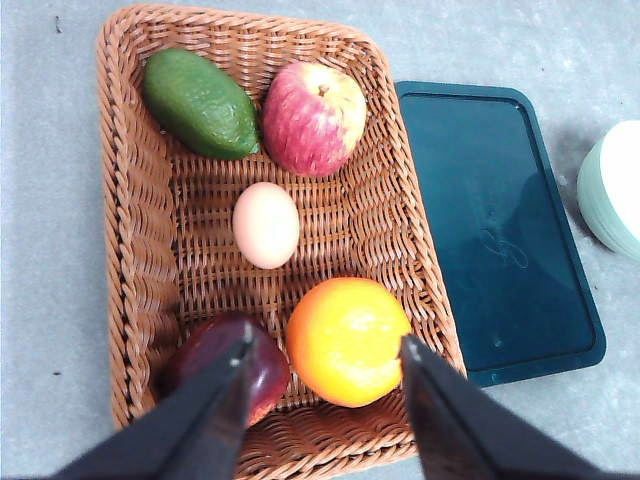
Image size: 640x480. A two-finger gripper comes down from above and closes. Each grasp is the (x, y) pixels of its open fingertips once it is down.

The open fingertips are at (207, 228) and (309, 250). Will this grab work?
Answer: Yes

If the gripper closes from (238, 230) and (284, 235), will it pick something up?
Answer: No

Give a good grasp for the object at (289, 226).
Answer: [[214, 228], [305, 236]]

